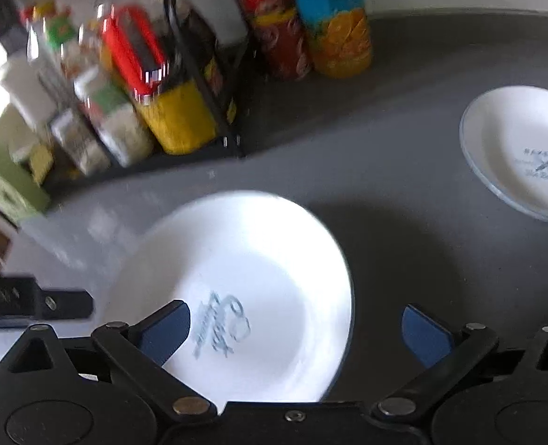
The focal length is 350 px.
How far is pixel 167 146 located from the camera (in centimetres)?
39.5

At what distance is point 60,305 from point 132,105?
31.7cm

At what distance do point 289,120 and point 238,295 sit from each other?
225 millimetres

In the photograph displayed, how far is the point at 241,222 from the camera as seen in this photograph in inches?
12.24

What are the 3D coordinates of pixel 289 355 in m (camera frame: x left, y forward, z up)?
(-0.011, 0.251, -0.101)

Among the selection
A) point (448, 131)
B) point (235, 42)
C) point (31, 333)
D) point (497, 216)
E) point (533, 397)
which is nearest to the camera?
point (533, 397)

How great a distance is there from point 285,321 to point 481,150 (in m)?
0.241

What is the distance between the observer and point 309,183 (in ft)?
1.141

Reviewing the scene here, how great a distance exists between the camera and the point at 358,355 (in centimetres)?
24.5

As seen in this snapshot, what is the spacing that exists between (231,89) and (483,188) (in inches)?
11.26

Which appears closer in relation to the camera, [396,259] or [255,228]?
[396,259]

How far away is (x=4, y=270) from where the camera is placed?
453 millimetres

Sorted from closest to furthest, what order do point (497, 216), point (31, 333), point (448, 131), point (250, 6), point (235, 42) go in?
point (31, 333) < point (497, 216) < point (448, 131) < point (250, 6) < point (235, 42)

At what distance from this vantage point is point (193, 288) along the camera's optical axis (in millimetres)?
309

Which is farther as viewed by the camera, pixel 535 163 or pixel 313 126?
pixel 313 126

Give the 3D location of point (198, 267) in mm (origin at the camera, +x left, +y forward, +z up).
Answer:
(70, 317, -41)

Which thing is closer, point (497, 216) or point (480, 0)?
point (497, 216)

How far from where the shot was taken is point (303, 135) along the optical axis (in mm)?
389

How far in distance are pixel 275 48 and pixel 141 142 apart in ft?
0.697

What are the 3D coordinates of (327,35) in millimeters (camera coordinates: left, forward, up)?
(-62, 375, 225)

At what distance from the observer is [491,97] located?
0.298m

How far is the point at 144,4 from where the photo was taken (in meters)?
0.281

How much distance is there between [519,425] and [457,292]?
0.745 ft
